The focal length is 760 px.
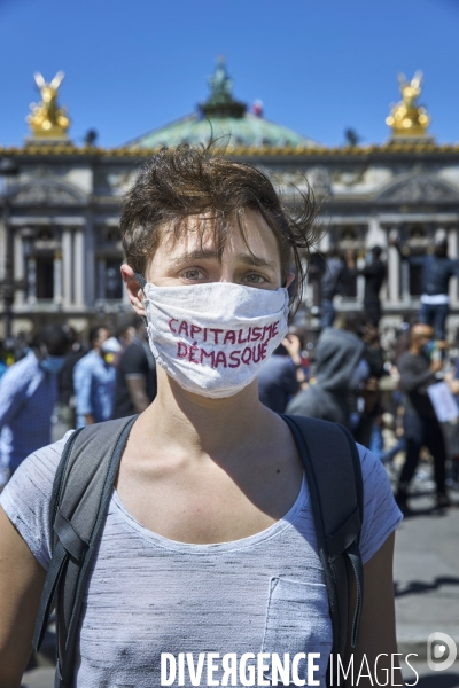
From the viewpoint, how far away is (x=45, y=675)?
385cm

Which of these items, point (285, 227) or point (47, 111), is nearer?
point (285, 227)

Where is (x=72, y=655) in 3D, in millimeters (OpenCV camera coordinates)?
(-282, 560, 1370)

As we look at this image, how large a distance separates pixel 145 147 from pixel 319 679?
141 feet

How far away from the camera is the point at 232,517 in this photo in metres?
1.39

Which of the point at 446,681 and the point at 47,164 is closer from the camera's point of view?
the point at 446,681

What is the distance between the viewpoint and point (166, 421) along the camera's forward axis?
1473 millimetres

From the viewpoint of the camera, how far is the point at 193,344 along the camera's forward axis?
143 centimetres

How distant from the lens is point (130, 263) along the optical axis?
154 centimetres

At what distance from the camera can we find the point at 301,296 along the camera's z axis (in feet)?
5.59

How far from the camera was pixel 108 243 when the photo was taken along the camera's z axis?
1468 inches

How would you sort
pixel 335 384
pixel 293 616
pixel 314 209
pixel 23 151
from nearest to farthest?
pixel 293 616, pixel 314 209, pixel 335 384, pixel 23 151

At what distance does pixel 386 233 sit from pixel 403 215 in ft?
3.93

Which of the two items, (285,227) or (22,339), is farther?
(22,339)

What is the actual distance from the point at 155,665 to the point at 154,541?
207mm

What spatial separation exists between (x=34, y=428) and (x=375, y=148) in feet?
110

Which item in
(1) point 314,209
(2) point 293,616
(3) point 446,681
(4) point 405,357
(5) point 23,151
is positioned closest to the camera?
(2) point 293,616

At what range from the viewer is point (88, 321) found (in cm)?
3600

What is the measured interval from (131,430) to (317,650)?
1.77 feet

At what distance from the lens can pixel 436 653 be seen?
153 inches

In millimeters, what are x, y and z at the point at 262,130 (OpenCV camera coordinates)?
(1962, -12842, 45719)

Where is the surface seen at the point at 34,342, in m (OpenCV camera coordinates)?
(-1.19, -0.01, 4.65)

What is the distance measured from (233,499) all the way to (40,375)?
326 cm
